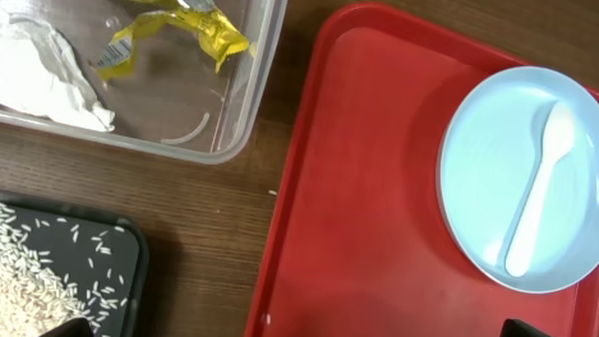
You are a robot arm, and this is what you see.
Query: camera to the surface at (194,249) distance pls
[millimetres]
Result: 284 millimetres or so.
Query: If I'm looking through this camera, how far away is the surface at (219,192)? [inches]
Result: It's roughly 11.5 inches from the lens.
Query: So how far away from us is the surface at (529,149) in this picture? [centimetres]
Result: Roughly 35.6 centimetres from the viewpoint.
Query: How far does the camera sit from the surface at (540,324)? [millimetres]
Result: About 346 millimetres.
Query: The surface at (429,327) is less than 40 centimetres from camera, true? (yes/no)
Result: Yes.
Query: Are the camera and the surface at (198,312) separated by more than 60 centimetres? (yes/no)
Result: No.
